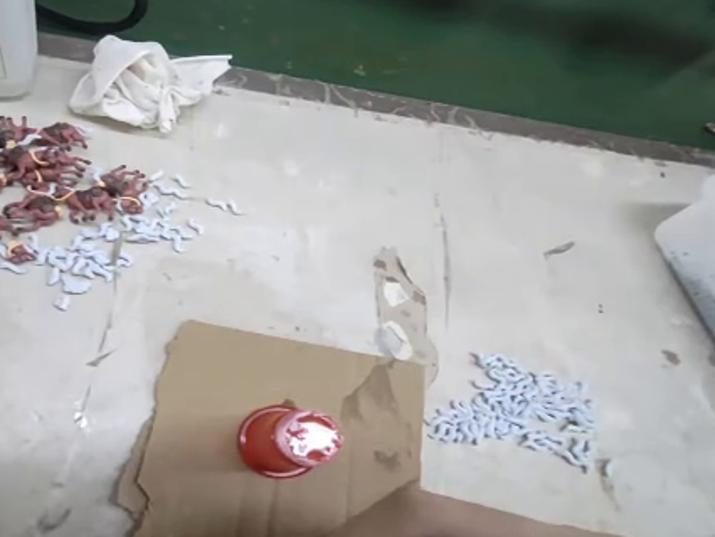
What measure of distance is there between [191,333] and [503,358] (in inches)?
6.69

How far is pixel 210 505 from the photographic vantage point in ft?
0.632

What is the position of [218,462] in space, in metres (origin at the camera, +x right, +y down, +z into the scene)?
(-0.056, 0.105, 0.203)

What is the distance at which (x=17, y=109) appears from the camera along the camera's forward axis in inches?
9.48

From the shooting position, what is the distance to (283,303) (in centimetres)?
26.4

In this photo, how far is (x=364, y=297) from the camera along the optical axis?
0.289m

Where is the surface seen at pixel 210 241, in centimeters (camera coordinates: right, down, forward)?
(-7.6, -1.8, 26.1)

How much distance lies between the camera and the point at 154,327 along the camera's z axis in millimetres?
223

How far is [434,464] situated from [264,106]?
28.3 cm

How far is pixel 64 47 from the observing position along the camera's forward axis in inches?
11.10

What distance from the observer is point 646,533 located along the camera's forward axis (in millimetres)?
287

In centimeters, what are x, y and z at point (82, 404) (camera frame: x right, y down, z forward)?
(-11.3, 7.4, 19.3)

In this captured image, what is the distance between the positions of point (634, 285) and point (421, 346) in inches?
7.24

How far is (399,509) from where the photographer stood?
141 millimetres

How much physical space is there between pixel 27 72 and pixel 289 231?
0.175 metres

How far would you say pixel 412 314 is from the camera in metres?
0.298
